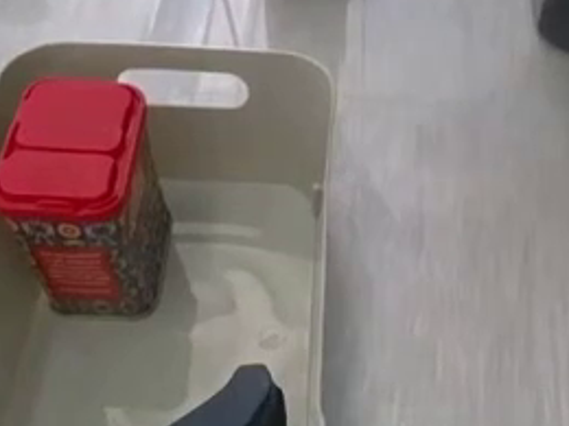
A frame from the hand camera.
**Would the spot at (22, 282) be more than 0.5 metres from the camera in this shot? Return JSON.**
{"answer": false}

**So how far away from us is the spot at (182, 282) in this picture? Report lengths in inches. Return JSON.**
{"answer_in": 13.5}

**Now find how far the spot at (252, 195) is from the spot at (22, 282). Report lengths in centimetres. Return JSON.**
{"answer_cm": 11.8}

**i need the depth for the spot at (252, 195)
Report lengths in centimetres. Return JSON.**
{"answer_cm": 37.7}

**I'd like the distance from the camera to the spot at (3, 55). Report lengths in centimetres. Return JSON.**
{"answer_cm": 45.2}

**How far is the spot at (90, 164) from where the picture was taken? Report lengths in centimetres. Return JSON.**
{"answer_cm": 27.6}

